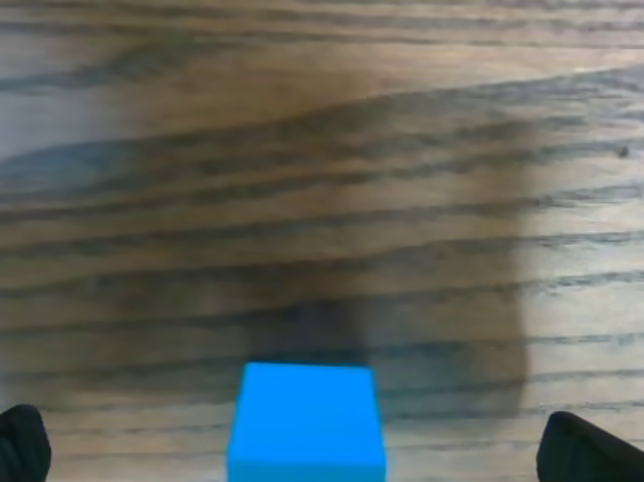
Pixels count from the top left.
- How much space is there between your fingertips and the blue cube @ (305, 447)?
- 1.6 cm
